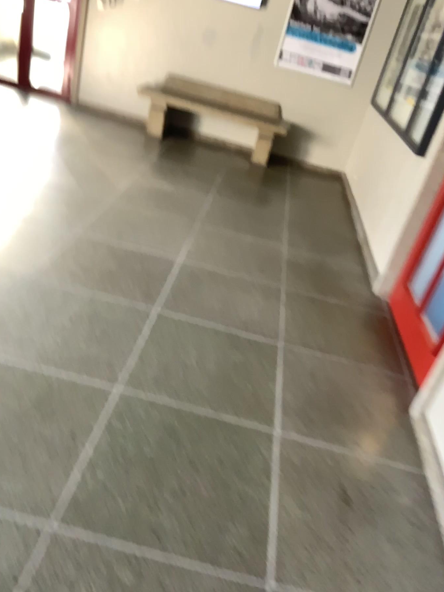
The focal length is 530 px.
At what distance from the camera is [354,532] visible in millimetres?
1859

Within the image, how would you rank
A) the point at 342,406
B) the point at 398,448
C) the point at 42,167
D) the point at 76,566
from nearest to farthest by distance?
the point at 76,566
the point at 398,448
the point at 342,406
the point at 42,167

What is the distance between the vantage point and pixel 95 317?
262cm

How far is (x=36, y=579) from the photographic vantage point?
1.47m

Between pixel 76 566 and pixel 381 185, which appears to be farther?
pixel 381 185

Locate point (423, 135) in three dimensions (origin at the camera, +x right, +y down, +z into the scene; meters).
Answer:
(1.38, -1.09, 3.63)

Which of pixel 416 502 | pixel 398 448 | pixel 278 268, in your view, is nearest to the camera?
pixel 416 502

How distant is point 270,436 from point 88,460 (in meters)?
0.75

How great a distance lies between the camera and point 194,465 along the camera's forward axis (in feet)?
6.42

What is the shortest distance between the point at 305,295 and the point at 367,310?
0.41 metres

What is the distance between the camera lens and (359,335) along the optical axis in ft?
10.2

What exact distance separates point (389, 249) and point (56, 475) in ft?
9.27

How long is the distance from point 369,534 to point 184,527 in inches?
26.0

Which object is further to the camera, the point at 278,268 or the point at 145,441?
the point at 278,268

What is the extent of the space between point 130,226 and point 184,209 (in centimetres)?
68

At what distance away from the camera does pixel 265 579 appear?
1.62m

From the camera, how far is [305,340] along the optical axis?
9.58 ft

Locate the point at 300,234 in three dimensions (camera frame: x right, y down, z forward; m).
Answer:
(0.65, -0.51, 4.37)

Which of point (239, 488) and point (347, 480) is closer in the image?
point (239, 488)

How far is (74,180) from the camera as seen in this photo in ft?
14.1

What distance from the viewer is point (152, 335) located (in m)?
2.61

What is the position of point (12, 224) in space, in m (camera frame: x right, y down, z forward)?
(-1.31, -0.45, 3.32)

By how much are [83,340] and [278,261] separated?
1.76 m
